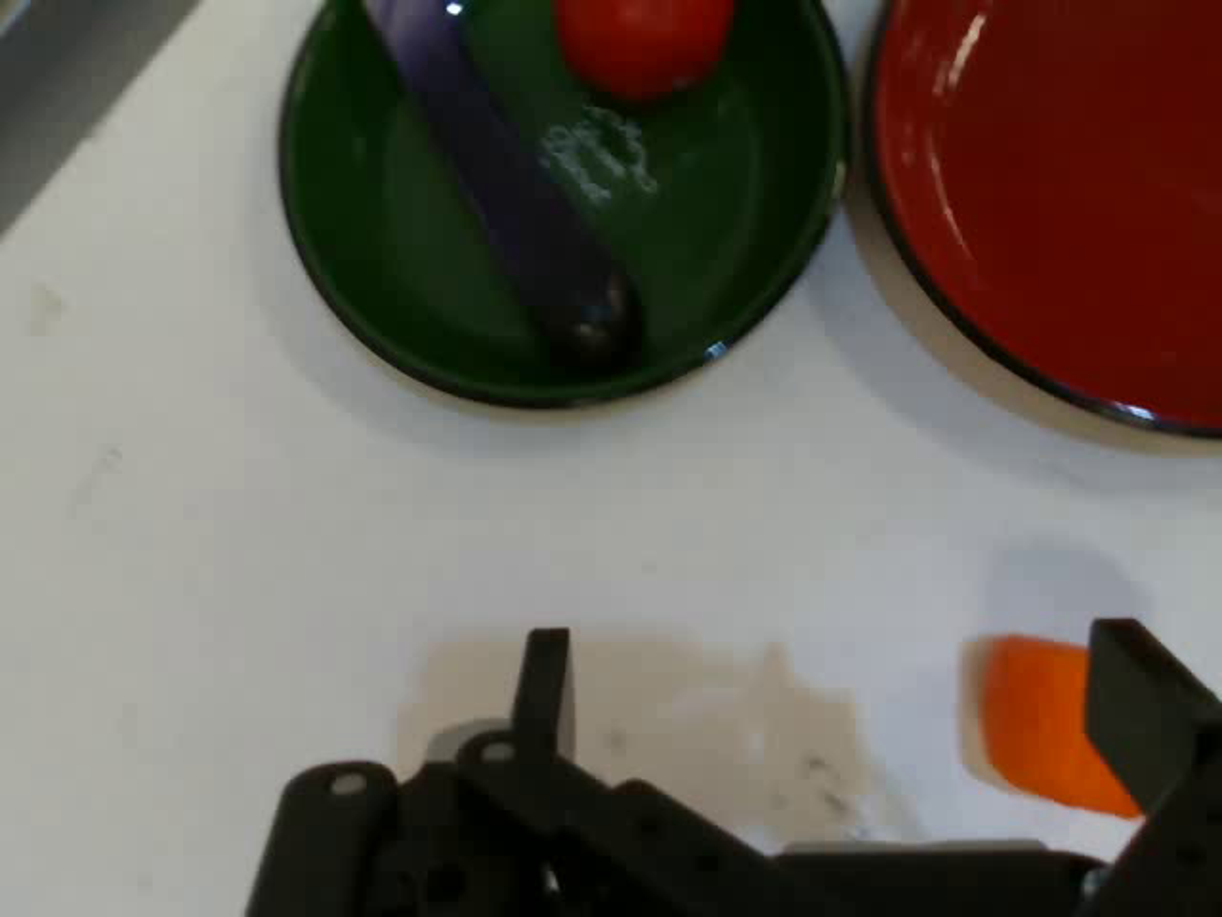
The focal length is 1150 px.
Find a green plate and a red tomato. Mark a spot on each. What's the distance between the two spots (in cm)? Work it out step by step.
Green plate: at (380, 251), depth ≈ 47.0 cm
Red tomato: at (640, 39), depth ≈ 42.6 cm
Offset across the image ≈ 12.5 cm
Depth offset = 47.0 - 42.6 = 4.4 cm
Distance = √(offset across the image² + depth offset²) = √(12.5² + 4.4²) = 13.3 cm
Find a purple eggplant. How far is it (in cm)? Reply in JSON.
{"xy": [506, 193], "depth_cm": 44.0}
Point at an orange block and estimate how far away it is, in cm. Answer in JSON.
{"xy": [1041, 723], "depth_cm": 37.7}
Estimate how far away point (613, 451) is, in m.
0.447
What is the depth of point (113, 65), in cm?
51.3
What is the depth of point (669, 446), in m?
0.444
